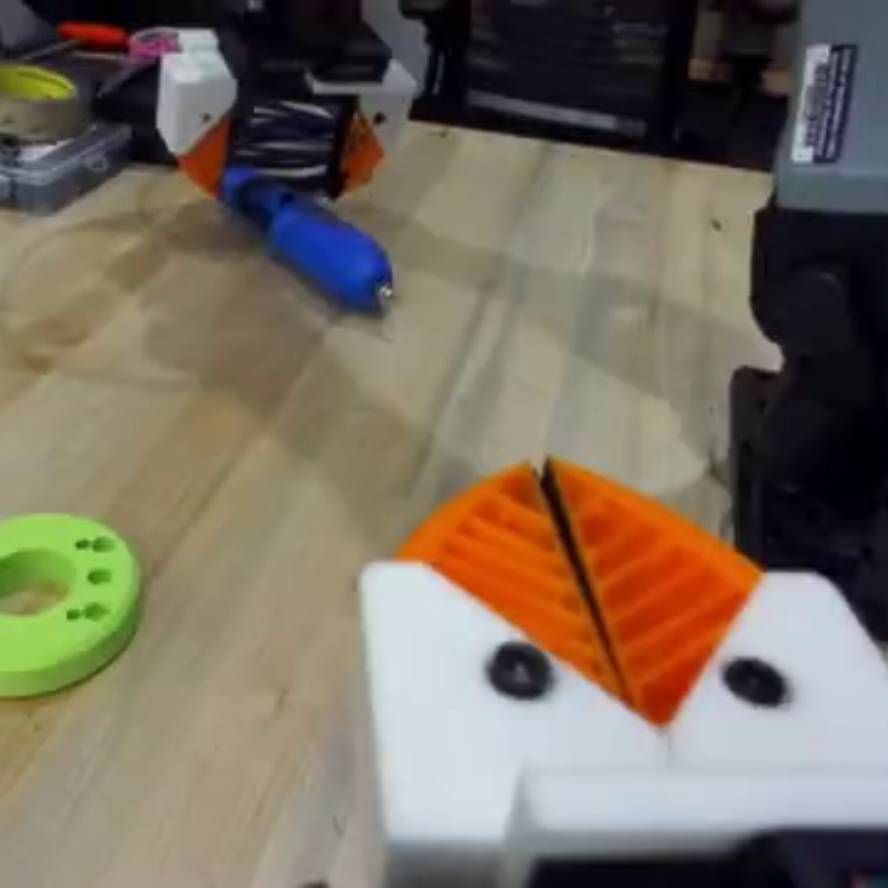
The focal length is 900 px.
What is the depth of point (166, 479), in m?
0.449
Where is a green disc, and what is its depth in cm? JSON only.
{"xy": [28, 593], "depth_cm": 38.2}
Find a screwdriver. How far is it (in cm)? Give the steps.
Position in the image: (324, 247)
Endpoints: (287, 264), (329, 210)
Apparent size = √((329 − 287)² + (264 − 210)²) = 68 px
Actual size ≈ 4.6 cm
Depth = focal length × actual size ÷ apparent size = 900 × 4.6 ÷ 68 = 60.9 cm
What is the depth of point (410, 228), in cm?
70.6
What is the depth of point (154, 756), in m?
0.325
